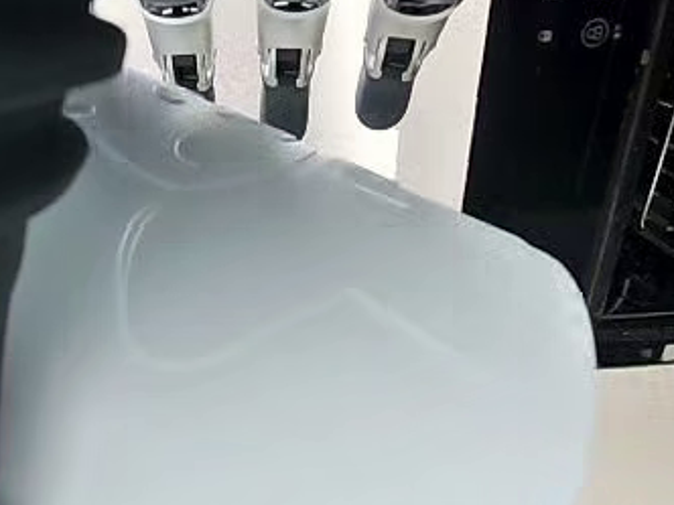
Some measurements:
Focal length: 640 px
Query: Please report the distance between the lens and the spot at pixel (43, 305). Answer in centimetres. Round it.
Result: 9 centimetres
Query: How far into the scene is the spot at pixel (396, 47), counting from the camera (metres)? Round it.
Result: 0.15 metres
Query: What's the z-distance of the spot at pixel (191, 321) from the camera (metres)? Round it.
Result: 0.10 metres
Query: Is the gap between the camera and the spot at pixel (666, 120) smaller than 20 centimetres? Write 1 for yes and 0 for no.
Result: 0
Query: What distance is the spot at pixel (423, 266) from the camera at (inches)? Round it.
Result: 4 inches
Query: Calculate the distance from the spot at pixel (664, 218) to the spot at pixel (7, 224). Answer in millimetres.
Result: 492 millimetres
